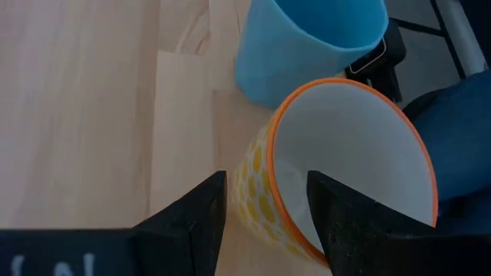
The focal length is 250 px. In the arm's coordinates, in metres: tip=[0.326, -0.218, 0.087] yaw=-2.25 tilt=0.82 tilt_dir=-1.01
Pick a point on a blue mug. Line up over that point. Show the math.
Blue mug: at (307, 38)
Spot straight below the gripper: (270, 184)
Error right in the image ≈ 0.024 m
Error up in the image ≈ 0.086 m
Image right, in the arm's axes = (cos(yaw), sin(yaw)) = (cos(-2.25), sin(-2.25)) = (-0.628, -0.778)
Image up, in the arm's axes = (-sin(yaw), cos(yaw)) = (0.778, -0.628)
Move = error right × image right + error up × image up = 0.024 × (-0.628, -0.778) + 0.086 × (0.778, -0.628) = (0.052, -0.073) m
Target = tip + move = (0.326, -0.218) + (0.052, -0.073) = (0.378, -0.291) m
Length of the move = √(0.052² + (-0.073)²) = 0.090 m
Lined up already (within 0.02 m)? 0.090 ≥ 0.02, so no
